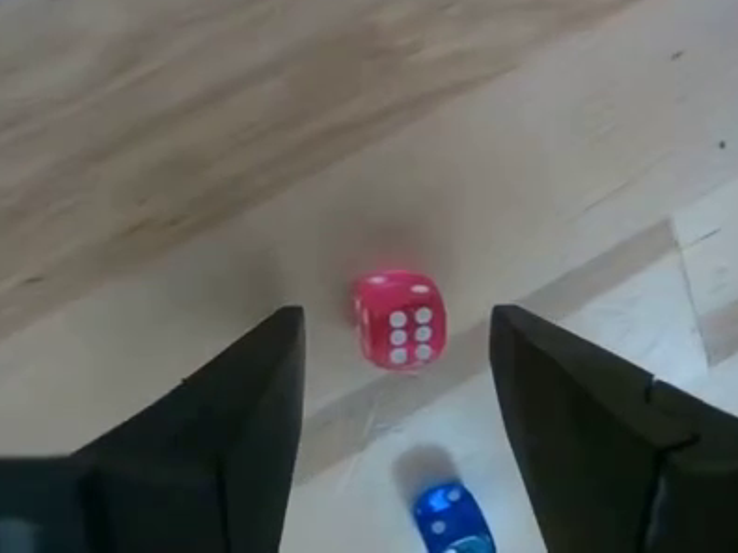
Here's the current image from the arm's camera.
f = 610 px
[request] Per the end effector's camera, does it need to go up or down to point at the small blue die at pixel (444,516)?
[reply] down
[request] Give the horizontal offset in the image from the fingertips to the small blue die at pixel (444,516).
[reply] right by 10 mm
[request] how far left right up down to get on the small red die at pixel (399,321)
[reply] left by 2 mm and up by 4 mm
